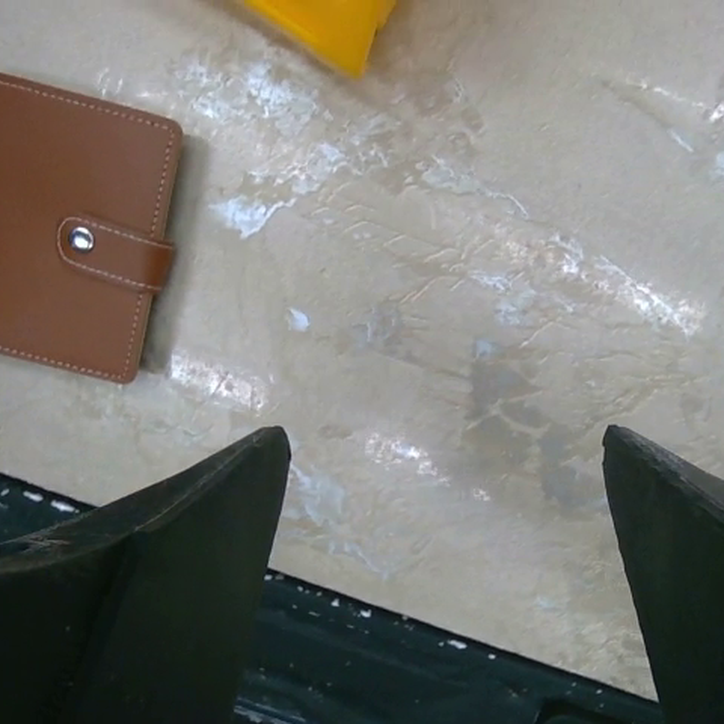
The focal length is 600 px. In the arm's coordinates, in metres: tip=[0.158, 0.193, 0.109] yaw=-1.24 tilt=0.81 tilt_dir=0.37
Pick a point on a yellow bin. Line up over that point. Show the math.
Yellow bin: at (338, 29)
Spot straight below the gripper: (456, 399)
Error right in the picture ≈ -0.037 m
Error up in the picture ≈ 0.126 m
Picture right, in the arm's axes = (cos(yaw), sin(yaw)) = (cos(-1.24), sin(-1.24)) = (0.325, -0.946)
Picture up, in the arm's axes = (-sin(yaw), cos(yaw)) = (0.946, 0.325)
Move = error right * picture right + error up * picture up = -0.037 * (0.325, -0.946) + 0.126 * (0.946, 0.325) = (0.107, 0.076) m
Target = tip + move = (0.158, 0.193) + (0.107, 0.076) = (0.265, 0.269) m
Distance to move = sqrt(0.107^2 + 0.076^2) = 0.131 m
Lined up before moving (within 0.02 m)? 0.131 >= 0.02, so no
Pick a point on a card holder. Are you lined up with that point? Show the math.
Card holder: at (64, 255)
Spot straight below the gripper: (456, 399)
Error right in the picture ≈ -0.148 m
Error up in the picture ≈ 0.056 m
Picture right, in the arm's axes = (cos(yaw), sin(yaw)) = (cos(-1.24), sin(-1.24)) = (0.325, -0.946)
Picture up, in the arm's axes = (-sin(yaw), cos(yaw)) = (0.946, 0.325)
Move = error right * picture right + error up * picture up = -0.148 * (0.325, -0.946) + 0.056 * (0.946, 0.325) = (0.005, 0.158) m
Target = tip + move = (0.158, 0.193) + (0.005, 0.158) = (0.163, 0.351) m
Distance to move = sqrt(0.005^2 + 0.158^2) = 0.158 m
Lined up (within 0.02 m)? 0.158 >= 0.02, so no
